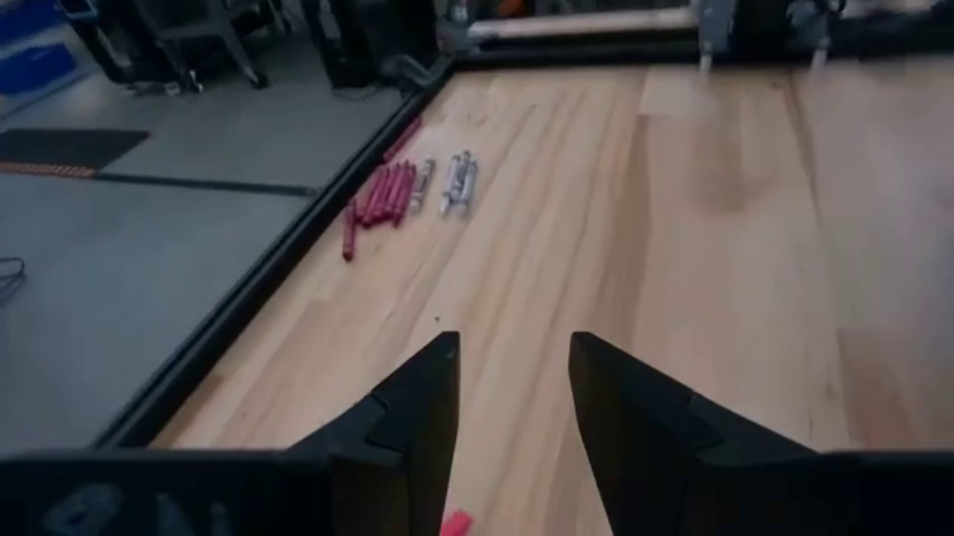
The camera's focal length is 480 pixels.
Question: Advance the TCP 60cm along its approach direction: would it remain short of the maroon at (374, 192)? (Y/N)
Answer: N

